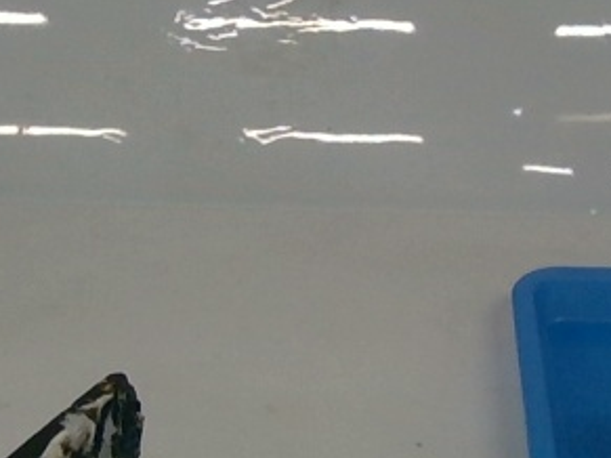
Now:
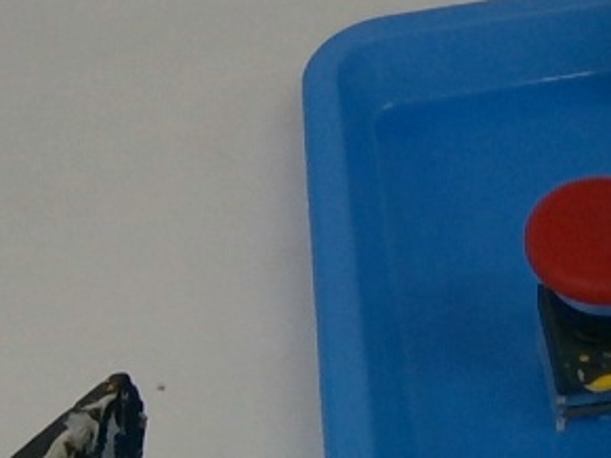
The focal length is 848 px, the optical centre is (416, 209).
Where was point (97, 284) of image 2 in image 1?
[375, 387]
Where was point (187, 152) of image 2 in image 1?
[427, 326]
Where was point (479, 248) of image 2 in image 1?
[609, 404]
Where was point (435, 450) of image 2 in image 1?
out of view
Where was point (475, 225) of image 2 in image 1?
[607, 392]
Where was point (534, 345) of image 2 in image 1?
out of view
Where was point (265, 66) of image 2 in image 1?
[474, 285]
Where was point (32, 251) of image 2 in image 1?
[334, 363]
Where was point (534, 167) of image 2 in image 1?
out of view
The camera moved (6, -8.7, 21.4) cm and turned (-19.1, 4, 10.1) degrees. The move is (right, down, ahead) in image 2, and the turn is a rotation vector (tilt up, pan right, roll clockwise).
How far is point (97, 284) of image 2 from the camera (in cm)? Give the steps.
In image 1: (375, 387)
Lens distortion: small
With the camera's turn undone = (375, 387) rotated by (19.1, -4, -10.1) degrees = (323, 112)
Shift in x = 323 - 97 = 226 px
Pixels from centre = 323 - 416 = -93 px
Depth = (focal length · move right - pixels from centre · move ahead) / shift = (848 · 6 - (-93) · 21.4) / 226 = (5088 - (-1990.2)) / 226 = 7078.2 / 226 = 31.3 cm
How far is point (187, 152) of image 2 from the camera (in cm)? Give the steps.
In image 1: (427, 326)
Lens distortion: small
With the camera's turn undone = (427, 326) rotated by (19.1, -4, -10.1) degrees = (363, 43)
Shift in x = 363 - 187 = 176 px
Pixels from centre = 363 - 416 = -53 px
Depth = (focal length · move right - pixels from centre · move ahead) / shift = (848 · 6 - (-53) · 21.4) / 176 = (5088 - (-1134.2)) / 176 = 6222.2 / 176 = 35.4 cm
